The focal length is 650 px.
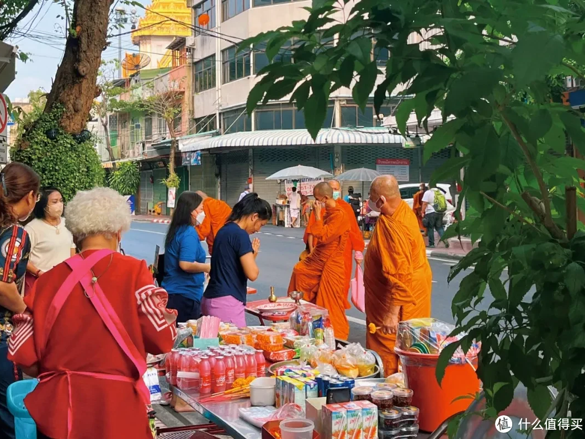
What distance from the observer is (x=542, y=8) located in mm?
1129

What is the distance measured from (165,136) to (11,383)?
4030 centimetres

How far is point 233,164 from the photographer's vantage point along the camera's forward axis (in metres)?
35.8

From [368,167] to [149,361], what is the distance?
92.3 ft

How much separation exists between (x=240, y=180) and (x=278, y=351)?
31396mm

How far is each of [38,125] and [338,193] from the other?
296 inches

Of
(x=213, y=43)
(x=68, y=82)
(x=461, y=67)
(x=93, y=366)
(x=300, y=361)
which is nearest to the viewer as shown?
(x=461, y=67)

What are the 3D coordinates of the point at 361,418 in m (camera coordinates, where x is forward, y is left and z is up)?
(2.87, -0.31, -0.88)

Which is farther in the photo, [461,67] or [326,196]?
[326,196]

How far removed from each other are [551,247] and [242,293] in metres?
4.21

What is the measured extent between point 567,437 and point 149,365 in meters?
3.35

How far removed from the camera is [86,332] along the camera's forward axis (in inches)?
103

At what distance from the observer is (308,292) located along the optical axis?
7.47 m

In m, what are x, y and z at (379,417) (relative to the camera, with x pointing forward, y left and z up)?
(2.99, -0.40, -0.91)

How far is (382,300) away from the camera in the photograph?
5611 mm

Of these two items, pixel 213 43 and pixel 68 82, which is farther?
pixel 213 43

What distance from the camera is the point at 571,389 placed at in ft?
4.06

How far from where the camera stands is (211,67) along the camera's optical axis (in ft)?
123

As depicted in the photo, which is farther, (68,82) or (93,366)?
(68,82)

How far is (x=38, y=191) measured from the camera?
3781 millimetres

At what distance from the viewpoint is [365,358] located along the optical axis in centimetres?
373

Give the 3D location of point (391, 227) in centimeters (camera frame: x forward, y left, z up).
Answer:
(542, -82, -7)

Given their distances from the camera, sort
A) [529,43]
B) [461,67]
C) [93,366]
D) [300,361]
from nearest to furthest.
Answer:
[529,43], [461,67], [93,366], [300,361]
